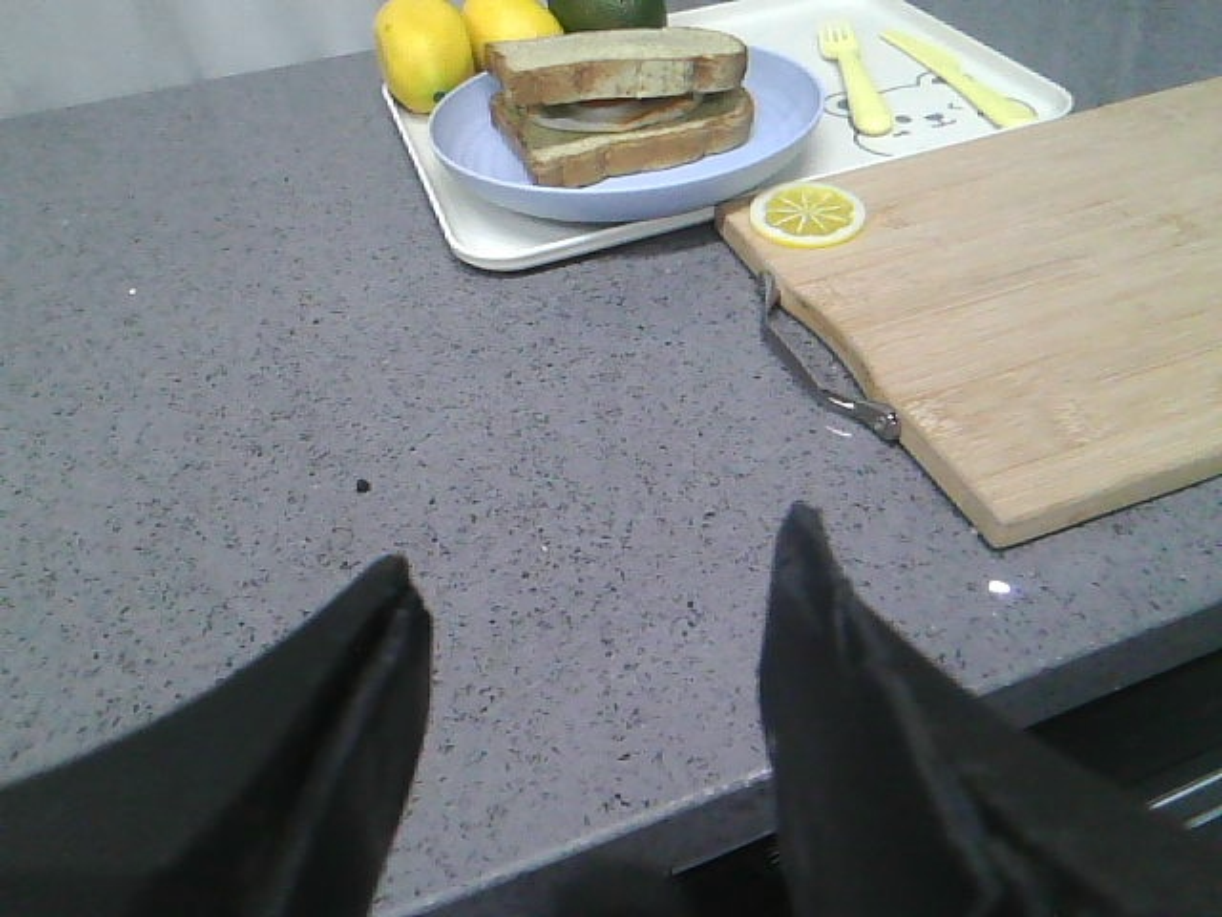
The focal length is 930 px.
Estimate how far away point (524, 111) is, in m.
0.547
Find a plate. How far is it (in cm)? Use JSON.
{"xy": [468, 144], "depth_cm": 55.8}
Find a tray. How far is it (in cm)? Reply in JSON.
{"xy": [485, 234], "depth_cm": 51.5}
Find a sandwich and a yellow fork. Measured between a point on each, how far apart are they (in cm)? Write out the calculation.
Sandwich: at (592, 106), depth ≈ 51.6 cm
Yellow fork: at (837, 42), depth ≈ 65.6 cm
Offset in the image plane ≈ 19.0 cm
Depth offset = 65.6 - 51.6 = 14.0 cm
Distance = √(offset in the image plane² + depth offset²) = √(19.0² + 14.0²) = 23.6 cm
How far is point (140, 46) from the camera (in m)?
0.681
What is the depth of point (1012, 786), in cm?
7.2
